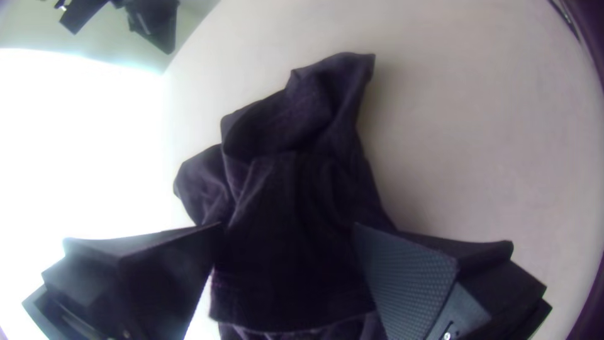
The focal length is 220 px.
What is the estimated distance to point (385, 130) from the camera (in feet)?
0.52

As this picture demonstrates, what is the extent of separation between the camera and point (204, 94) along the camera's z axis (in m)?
0.30

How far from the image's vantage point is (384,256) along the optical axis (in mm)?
74

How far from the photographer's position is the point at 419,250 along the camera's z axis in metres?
0.05

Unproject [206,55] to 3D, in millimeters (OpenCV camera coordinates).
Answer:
(-135, -199, 305)

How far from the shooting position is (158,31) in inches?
5.81

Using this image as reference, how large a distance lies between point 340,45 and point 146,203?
489mm

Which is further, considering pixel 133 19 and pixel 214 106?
pixel 214 106

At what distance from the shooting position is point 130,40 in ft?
1.82

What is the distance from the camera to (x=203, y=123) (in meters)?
0.29

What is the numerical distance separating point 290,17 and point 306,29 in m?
0.04

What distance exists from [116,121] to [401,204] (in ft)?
2.40

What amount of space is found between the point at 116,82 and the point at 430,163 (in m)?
0.87

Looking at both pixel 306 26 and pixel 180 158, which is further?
pixel 180 158

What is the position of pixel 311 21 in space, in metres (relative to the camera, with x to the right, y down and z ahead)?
(0.028, -0.169, 0.197)

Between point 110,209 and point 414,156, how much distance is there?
1.979ft

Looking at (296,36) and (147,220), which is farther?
(147,220)

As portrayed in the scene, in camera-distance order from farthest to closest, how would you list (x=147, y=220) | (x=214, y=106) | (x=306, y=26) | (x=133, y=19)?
(x=147, y=220) > (x=214, y=106) > (x=306, y=26) > (x=133, y=19)

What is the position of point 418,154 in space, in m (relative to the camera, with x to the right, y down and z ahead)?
(0.100, -0.015, 0.143)

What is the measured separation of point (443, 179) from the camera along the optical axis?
131 mm

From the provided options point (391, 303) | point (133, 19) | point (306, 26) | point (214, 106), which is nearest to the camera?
point (391, 303)

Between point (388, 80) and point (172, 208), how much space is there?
0.37 meters

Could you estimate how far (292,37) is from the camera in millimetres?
210
